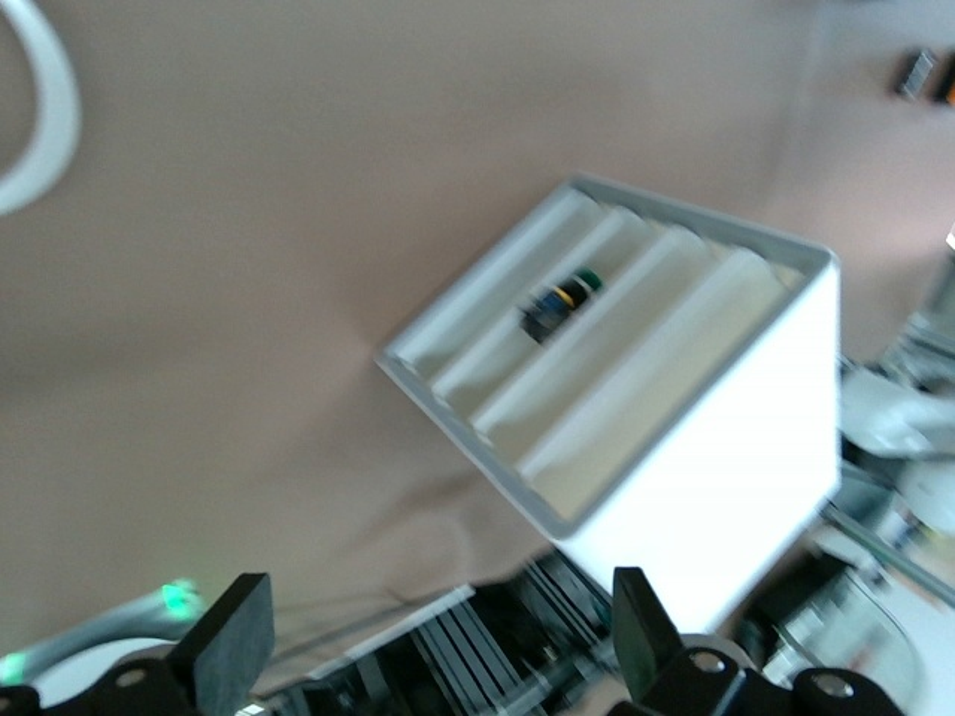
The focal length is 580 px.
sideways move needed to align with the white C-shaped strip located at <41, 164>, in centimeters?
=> 26.9 left
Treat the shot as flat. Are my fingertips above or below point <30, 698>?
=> above
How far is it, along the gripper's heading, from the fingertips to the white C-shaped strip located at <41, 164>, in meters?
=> 0.213
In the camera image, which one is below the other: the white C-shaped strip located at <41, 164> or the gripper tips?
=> the gripper tips
